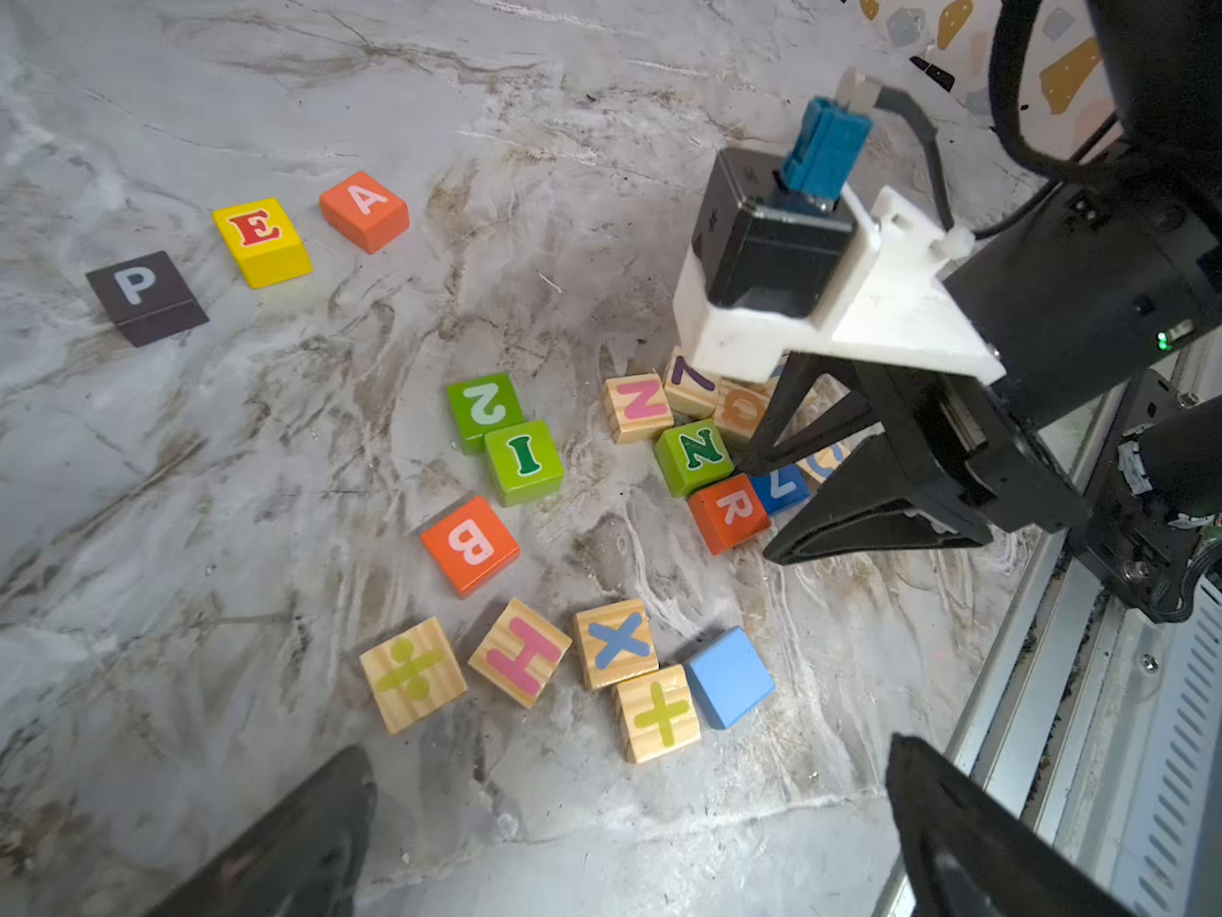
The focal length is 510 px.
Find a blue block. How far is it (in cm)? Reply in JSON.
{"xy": [728, 676], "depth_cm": 22.3}
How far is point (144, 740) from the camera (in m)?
0.177
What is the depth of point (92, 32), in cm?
28.0
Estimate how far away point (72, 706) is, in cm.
17.5
